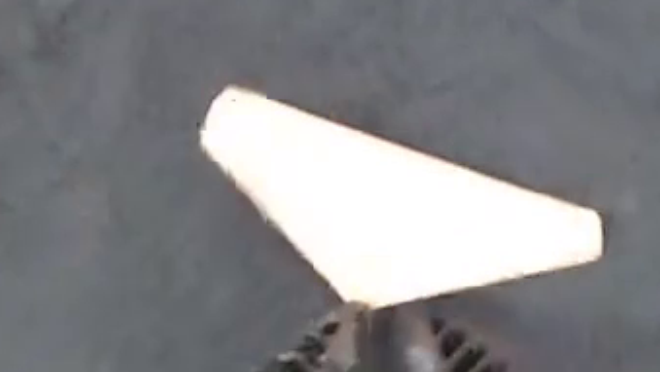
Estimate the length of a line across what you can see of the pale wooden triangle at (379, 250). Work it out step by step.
Physical size ≈ 2.3 cm
Opposite edges: (361, 305), (415, 150)
Size in pixels = √((415 − 361)² + (305 − 150)²) = 164 px
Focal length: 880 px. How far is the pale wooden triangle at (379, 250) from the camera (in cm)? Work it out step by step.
Depth = focal length × physical size ÷ size in pixels = 880 × 2.3 ÷ 164 = 12.3 cm
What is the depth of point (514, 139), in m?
0.122
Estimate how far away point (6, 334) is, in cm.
12.7
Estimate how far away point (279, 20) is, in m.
0.111
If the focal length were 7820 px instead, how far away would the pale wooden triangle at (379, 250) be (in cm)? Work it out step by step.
Depth = focal length × physical size ÷ size in pixels = 7820 × 2.3 ÷ 164 = 109.7 cm
